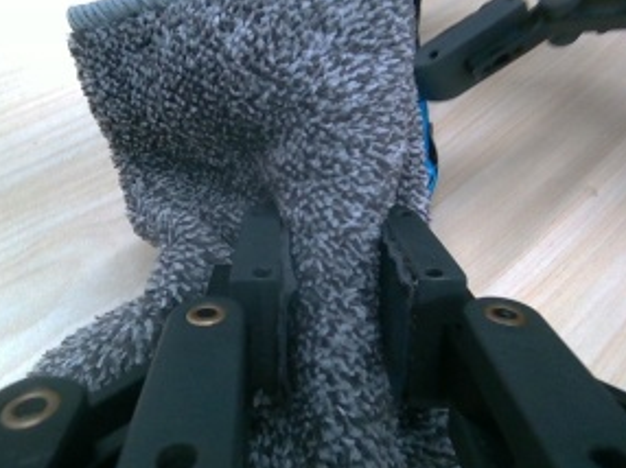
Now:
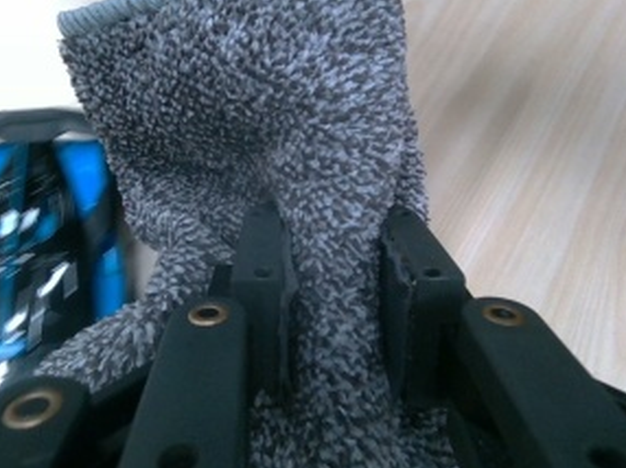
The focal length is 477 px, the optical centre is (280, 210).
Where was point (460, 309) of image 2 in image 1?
on the gripper
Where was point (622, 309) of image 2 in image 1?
out of view
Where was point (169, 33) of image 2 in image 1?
moved
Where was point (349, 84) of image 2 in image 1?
moved
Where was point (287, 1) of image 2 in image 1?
moved
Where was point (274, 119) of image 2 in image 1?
moved
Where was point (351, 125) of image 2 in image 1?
moved
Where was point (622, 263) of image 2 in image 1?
out of view
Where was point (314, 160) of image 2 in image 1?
moved
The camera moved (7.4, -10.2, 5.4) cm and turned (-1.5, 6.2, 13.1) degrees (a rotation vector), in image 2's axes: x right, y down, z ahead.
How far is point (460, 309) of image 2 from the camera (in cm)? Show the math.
Match in image 1: it moves with the camera, so can't triangulate
Depth by eye ≈ 7.0 cm
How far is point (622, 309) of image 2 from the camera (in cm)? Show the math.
Match in image 1: out of view, so can't triangulate
Depth by eye ≈ 20.4 cm
